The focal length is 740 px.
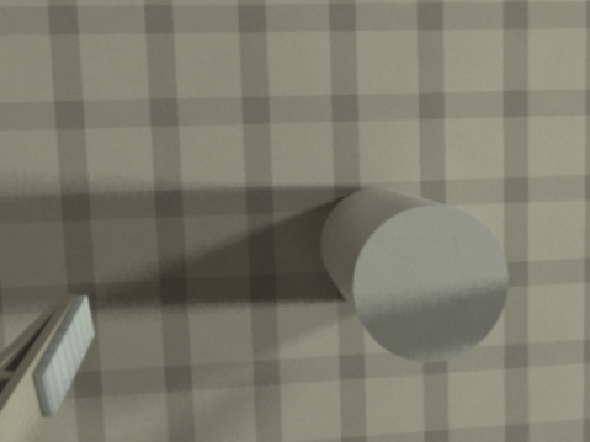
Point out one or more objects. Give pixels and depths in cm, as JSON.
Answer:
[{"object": "cylinder", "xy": [415, 272], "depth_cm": 13.8}]

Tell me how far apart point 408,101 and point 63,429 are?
0.400 feet

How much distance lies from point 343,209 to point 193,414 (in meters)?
0.067

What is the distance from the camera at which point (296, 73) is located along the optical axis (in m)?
0.188

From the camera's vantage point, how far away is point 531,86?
0.193 meters

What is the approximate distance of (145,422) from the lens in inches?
7.66

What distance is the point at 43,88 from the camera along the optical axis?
0.603 feet

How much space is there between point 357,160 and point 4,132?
87mm

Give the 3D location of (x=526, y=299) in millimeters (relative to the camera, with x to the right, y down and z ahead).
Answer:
(63, 21, 199)

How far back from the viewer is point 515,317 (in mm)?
199

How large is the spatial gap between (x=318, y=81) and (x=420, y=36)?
29 mm

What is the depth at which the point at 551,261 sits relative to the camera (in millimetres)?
198

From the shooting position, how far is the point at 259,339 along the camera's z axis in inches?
7.65

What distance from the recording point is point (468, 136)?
0.193 meters

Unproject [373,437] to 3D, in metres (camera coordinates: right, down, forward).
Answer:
(0.021, 0.058, 0.199)
